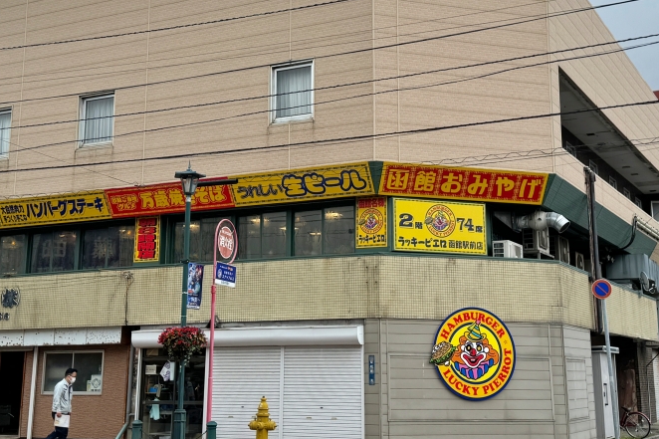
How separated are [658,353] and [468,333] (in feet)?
56.3

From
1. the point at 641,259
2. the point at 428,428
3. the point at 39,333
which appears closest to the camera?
the point at 428,428

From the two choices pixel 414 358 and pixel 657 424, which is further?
pixel 657 424

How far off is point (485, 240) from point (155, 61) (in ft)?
30.6

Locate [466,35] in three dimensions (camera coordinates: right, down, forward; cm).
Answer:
(315, -424, 2001)

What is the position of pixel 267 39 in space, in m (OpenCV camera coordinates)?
(-1.49, -4.30, 20.72)

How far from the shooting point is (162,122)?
21.6 m

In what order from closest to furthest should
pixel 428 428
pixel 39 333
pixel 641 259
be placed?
pixel 428 428 < pixel 39 333 < pixel 641 259

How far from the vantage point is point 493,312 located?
19.2 meters

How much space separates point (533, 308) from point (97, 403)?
35.2 feet

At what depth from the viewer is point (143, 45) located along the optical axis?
72.4ft

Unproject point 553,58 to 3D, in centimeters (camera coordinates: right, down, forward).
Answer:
(534, -384, 2072)

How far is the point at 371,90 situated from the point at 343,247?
3.57 meters

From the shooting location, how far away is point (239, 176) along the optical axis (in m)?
20.3

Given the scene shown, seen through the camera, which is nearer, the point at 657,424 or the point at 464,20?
the point at 464,20

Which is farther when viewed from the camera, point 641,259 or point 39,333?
point 641,259

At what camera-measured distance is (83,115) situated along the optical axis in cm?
2285

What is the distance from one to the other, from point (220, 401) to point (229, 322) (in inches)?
71.3

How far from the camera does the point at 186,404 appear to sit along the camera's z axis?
20451mm

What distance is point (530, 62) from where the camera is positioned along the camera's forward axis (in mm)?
20298

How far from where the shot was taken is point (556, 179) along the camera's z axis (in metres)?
20.0

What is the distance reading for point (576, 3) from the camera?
23.2m

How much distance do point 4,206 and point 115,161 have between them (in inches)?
141
